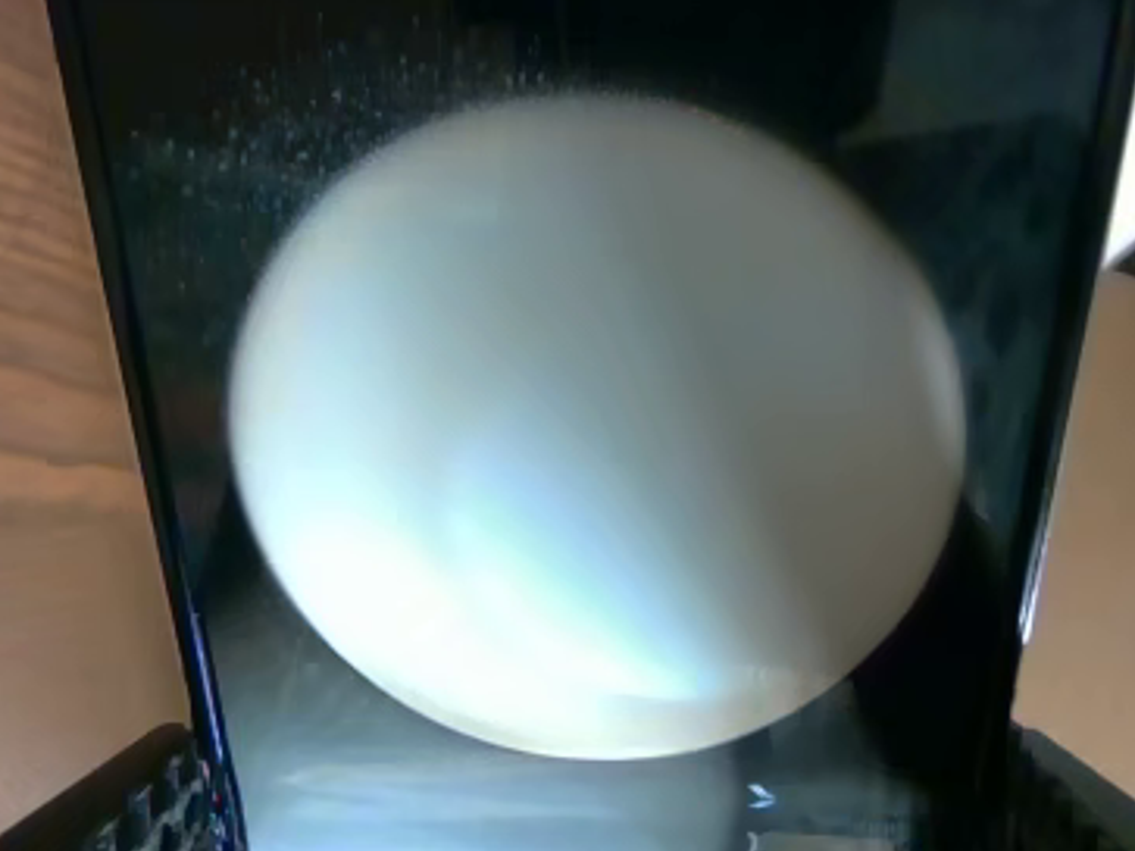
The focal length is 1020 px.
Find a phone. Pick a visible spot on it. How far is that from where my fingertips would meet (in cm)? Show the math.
Where the fingertips would meet: at (595, 786), depth ≈ 9.5 cm
Phone: at (886, 7), depth ≈ 6.9 cm
Ahead = object depth - fingertip depth = 6.9 - 9.5 = -2.6 cm
Right of the fingertips ≈ 2.0 cm
Down from the fingertips ≈ -6.2 cm
Straight-line distance = √(ahead² + right² + down²) = √((-2.6)² + 2.0² + (-6.2)²) = 7.0 cm
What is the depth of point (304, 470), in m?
0.082
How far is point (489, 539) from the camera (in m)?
0.084
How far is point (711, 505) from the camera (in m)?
0.083
